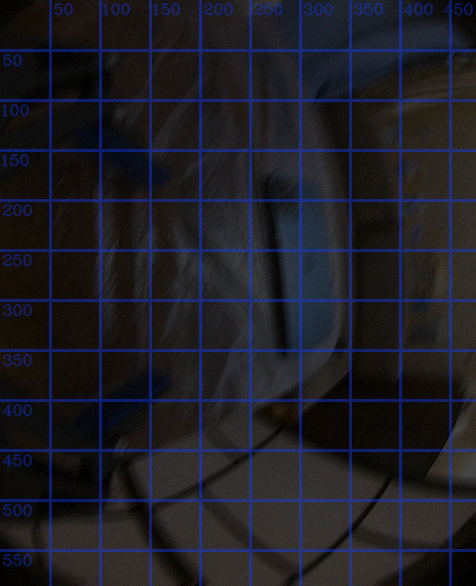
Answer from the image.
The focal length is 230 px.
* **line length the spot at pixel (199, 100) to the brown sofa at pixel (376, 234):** 139.6cm
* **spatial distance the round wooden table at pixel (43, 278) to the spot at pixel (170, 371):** 8.4cm
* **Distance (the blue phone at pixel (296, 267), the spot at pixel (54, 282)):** 16.0cm
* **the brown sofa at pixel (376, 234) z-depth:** 114.8cm
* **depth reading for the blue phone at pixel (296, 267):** 16.9cm
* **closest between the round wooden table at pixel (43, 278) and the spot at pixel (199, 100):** The round wooden table at pixel (43, 278)
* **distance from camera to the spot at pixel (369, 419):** 108.6cm
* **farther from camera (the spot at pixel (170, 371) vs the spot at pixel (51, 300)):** The spot at pixel (170, 371)
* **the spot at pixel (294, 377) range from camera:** 17.9cm
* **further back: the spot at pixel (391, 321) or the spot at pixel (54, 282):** The spot at pixel (391, 321)
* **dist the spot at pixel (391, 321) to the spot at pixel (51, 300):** 150.9cm
